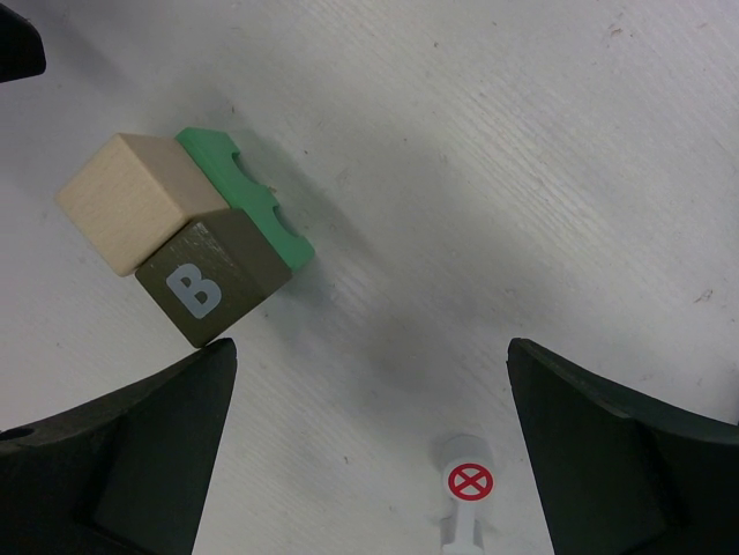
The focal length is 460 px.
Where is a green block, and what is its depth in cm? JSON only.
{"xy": [256, 208], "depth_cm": 15.8}
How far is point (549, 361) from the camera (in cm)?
11.8
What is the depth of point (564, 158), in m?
0.163
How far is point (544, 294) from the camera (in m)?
0.175
